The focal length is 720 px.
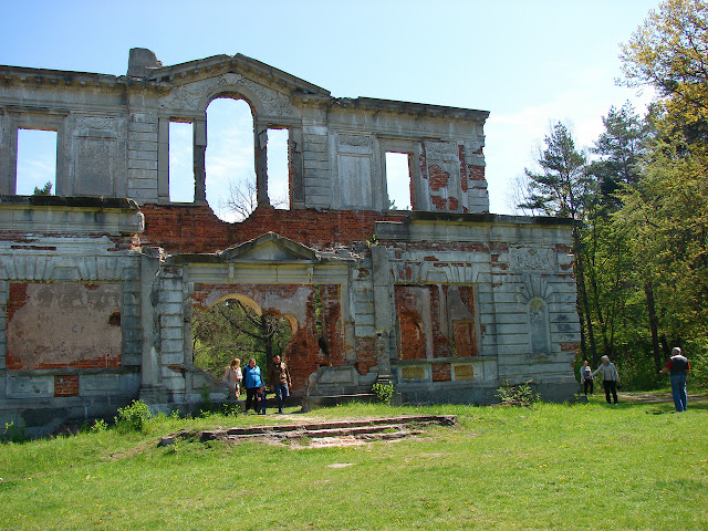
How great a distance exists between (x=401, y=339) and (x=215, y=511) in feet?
62.3

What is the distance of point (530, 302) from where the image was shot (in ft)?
66.3

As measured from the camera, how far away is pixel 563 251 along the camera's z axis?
20.9m

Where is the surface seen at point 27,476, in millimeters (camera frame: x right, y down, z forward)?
(-5018, 3235, 11062)

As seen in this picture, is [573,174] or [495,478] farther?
[573,174]

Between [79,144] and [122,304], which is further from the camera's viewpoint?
[79,144]

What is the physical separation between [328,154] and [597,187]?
2049cm

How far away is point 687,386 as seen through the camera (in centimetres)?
2748

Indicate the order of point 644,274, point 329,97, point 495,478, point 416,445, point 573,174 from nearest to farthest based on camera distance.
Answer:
point 495,478 → point 416,445 → point 329,97 → point 644,274 → point 573,174

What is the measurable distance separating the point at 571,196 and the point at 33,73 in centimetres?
2720

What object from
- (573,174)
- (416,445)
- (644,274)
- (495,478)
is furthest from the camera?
(573,174)

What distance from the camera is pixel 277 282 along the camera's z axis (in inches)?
685

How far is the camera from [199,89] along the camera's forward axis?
74.9 feet

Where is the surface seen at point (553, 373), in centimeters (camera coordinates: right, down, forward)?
(558, 301, 2012)

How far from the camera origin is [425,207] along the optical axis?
985 inches

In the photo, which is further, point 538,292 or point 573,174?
point 573,174

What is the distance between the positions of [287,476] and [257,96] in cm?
1609

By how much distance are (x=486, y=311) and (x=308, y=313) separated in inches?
269

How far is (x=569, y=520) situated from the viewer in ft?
22.7

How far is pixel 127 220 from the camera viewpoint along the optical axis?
1655cm

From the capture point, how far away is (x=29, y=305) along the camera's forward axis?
2267 cm

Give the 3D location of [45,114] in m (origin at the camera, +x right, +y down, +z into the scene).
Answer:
(-9.34, -4.58, 21.86)

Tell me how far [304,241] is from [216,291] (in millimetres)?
3283
